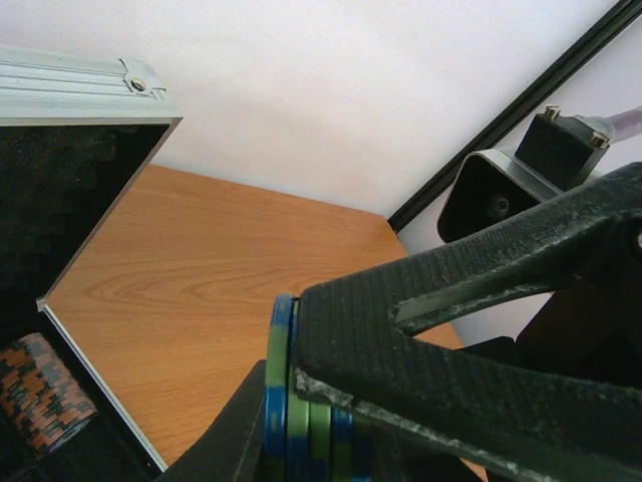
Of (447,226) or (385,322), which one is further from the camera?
(447,226)

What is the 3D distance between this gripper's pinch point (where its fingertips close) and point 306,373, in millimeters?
42

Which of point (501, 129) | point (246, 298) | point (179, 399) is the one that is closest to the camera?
point (179, 399)

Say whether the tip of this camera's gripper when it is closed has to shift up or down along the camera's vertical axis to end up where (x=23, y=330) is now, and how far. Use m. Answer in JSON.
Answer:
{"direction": "down", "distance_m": 0.025}

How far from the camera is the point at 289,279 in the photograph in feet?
1.727

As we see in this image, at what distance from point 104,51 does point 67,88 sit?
0.311m

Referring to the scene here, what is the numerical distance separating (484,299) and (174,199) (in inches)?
18.63

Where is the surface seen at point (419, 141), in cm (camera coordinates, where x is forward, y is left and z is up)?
(70.3, -18.4, 18.3)

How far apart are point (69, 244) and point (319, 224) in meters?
0.456

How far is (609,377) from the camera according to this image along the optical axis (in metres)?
0.095

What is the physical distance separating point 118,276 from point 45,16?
0.784ft

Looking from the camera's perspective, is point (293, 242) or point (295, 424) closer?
point (295, 424)

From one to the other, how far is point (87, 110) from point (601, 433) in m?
0.160

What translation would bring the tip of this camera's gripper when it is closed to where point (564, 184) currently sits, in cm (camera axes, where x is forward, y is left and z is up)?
(3.1, -7.9, 5.3)

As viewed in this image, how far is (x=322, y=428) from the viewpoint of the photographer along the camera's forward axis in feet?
0.199

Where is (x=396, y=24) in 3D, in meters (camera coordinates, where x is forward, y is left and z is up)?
(0.490, -0.100, 0.275)

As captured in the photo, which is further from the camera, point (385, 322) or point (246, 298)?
point (246, 298)

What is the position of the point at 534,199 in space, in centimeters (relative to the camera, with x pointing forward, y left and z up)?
(12.6, -7.0, 1.4)

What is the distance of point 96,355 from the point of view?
0.317 meters

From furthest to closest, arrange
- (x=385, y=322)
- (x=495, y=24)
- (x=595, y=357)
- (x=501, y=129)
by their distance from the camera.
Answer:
(x=501, y=129) > (x=495, y=24) > (x=595, y=357) > (x=385, y=322)

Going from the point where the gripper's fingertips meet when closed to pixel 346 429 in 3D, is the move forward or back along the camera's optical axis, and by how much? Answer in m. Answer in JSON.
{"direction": "back", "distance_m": 0.035}

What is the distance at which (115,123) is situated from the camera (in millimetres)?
147

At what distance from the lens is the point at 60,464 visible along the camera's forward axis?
24.6cm

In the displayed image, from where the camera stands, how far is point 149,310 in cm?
37.2

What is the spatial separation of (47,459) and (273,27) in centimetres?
43.5

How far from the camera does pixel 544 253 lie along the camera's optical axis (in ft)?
0.226

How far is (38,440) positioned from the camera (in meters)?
0.235
